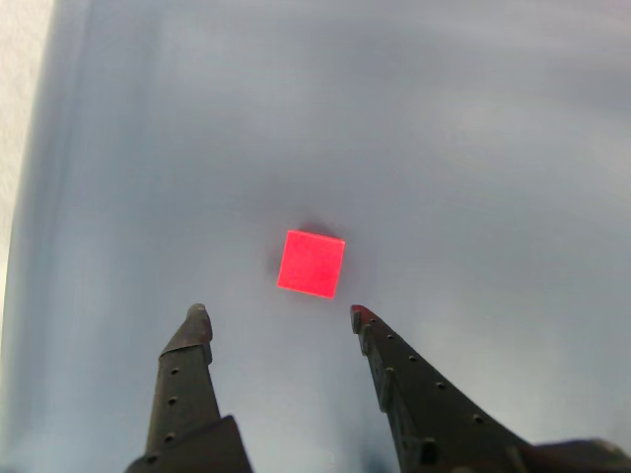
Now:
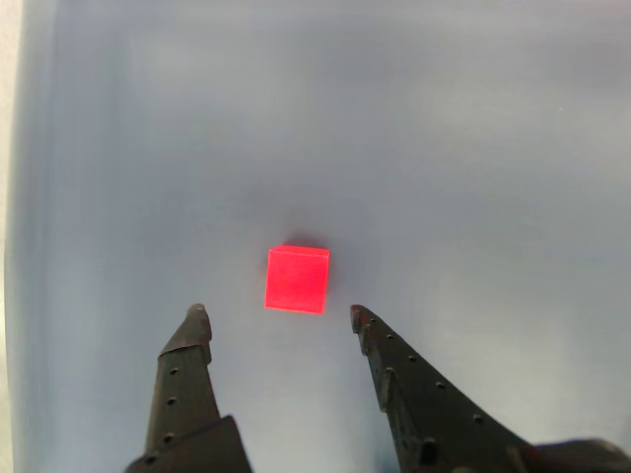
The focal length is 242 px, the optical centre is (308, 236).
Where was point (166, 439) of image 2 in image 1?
on the gripper
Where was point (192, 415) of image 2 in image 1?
on the gripper
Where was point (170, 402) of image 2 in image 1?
on the gripper
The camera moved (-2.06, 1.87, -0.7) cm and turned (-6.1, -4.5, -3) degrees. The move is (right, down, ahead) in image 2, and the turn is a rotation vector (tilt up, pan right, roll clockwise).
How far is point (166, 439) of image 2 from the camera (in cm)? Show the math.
Match in image 1: it moves with the camera, so can't triangulate
Depth ~ 6.0 cm
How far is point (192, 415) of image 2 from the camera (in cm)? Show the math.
Match in image 1: it moves with the camera, so can't triangulate
Depth ~ 6.5 cm
